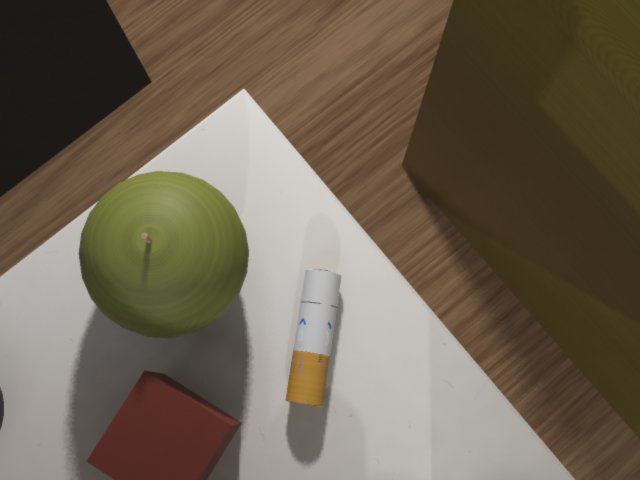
The range from the camera to the block at (163, 434) is 375 millimetres.
The photo places the battery at (313, 337) at a depth of 410 millimetres.
The distance from the camera to point (518, 368) comes out to 1020 millimetres.
distance from the block at (163, 434) to the battery at (313, 337) is roughly 84 millimetres
